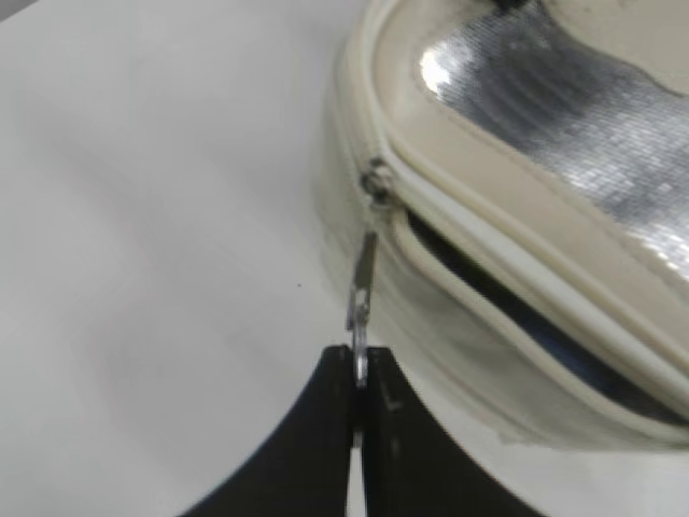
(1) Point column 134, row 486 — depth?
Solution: Around 24.7 cm
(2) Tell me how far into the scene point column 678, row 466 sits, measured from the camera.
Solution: Around 24.3 cm
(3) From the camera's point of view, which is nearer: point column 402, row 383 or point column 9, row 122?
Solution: Point column 402, row 383
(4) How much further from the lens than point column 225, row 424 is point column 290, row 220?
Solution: Around 4.5 cm
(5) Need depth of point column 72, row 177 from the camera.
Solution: Around 31.8 cm
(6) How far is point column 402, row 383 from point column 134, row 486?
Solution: Around 20.3 cm
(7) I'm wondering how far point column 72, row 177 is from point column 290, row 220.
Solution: Around 13.5 cm
